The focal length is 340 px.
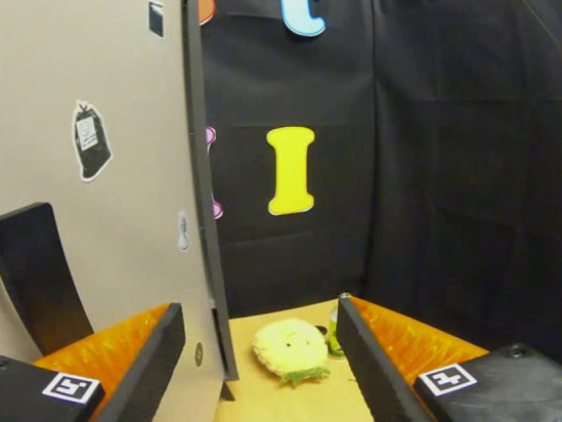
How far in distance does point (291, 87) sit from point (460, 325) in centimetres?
108.5

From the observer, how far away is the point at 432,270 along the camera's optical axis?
1092 millimetres

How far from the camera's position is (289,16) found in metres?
0.910

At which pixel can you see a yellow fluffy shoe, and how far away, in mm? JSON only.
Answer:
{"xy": [292, 349], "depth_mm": 673}

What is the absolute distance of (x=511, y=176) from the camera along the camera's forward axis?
0.740 meters

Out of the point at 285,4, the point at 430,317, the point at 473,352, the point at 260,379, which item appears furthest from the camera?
the point at 430,317

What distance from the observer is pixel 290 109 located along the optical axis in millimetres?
1024

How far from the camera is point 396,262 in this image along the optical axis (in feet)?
4.141

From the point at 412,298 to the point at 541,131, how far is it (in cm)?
84.6

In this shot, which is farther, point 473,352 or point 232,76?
point 232,76

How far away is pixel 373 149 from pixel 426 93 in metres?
0.313

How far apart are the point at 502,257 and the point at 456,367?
939 mm

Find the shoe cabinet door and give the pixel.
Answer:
(25,119)

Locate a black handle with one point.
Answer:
[34, 284]

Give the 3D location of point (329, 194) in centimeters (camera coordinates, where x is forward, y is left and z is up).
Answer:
(117.3, -17.0, 6.5)

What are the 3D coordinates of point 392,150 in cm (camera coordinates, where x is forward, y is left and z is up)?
(114.7, -40.6, 24.0)

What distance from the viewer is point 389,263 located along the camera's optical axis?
1270 mm

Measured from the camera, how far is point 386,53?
1039mm

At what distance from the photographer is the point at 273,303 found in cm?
123.4

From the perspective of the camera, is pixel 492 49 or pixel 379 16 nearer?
pixel 492 49
